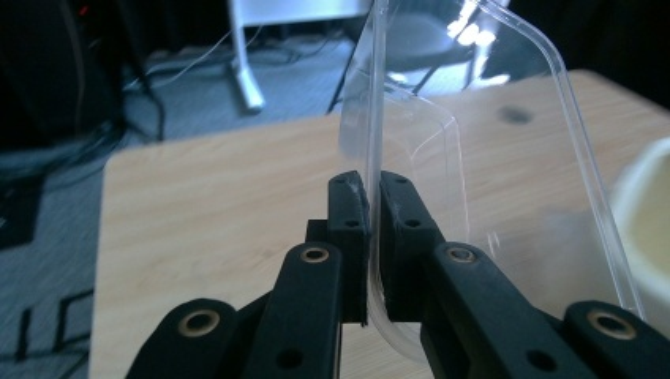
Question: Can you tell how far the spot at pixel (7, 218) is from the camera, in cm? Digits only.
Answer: 112

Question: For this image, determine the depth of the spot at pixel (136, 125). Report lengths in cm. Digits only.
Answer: 151

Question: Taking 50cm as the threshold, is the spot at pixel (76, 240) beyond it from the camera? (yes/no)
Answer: Yes.

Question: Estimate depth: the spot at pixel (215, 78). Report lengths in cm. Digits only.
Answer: 185

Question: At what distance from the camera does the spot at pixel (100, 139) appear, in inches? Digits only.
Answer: 56

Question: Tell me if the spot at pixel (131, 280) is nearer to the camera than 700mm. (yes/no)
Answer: Yes.

